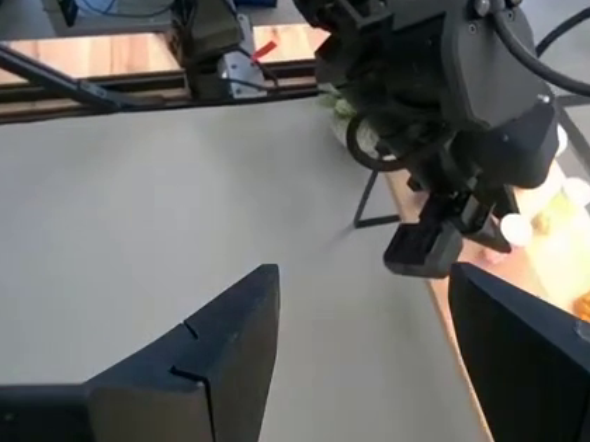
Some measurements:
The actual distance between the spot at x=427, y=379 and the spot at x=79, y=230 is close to 448 millimetres.
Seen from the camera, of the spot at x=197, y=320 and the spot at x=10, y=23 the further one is the spot at x=10, y=23.
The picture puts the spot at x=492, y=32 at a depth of 217 millimetres.
